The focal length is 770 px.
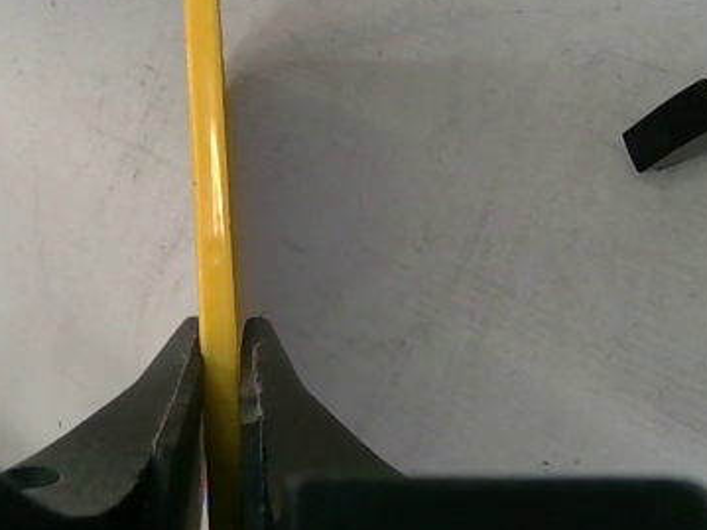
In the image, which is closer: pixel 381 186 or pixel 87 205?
pixel 381 186

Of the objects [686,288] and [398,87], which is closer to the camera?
[686,288]

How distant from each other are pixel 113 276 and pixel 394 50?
0.177 meters

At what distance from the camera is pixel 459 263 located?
27.8 centimetres

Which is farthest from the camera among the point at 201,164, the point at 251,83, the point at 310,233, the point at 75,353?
the point at 75,353

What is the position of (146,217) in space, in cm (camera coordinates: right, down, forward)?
(-9.9, -2.3, 36.1)

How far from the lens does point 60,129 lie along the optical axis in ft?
1.314

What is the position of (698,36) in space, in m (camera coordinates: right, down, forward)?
(0.102, -0.069, 0.242)

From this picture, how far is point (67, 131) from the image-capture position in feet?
1.304

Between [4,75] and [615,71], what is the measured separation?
0.342m

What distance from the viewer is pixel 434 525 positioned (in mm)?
34

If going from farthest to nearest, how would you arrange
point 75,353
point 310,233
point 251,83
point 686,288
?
point 75,353 → point 251,83 → point 310,233 → point 686,288

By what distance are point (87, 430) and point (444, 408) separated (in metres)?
0.200

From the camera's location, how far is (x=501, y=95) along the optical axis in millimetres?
273

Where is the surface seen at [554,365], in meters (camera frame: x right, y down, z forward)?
(0.064, 0.032, 0.258)

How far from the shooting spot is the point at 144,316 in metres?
0.358

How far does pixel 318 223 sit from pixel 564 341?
105 mm

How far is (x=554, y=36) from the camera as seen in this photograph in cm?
26.5

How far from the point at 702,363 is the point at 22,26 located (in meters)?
0.386

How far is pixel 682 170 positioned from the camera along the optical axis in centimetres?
24.2

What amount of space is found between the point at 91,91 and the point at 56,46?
0.044 metres

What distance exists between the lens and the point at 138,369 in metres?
0.358

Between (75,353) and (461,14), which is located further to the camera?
(75,353)
